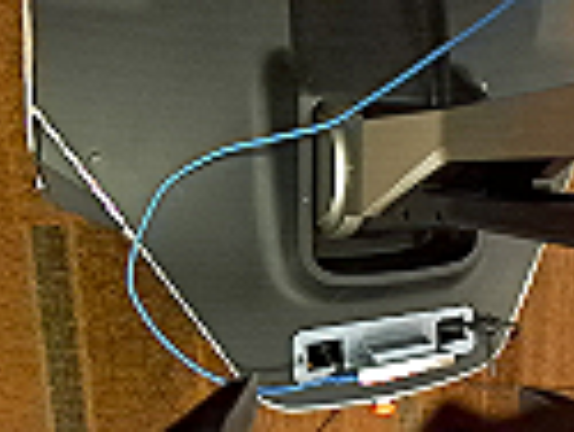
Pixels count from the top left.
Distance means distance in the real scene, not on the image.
A straight line from the point at [300, 282] to the point at [98, 43] would be twenty-seven centimetres long.
Along the camera's viewing axis, the point at [218, 305] is thirty-eight centimetres out.
The point at [245, 356] lies at roughly thirty-nine centimetres from the camera.
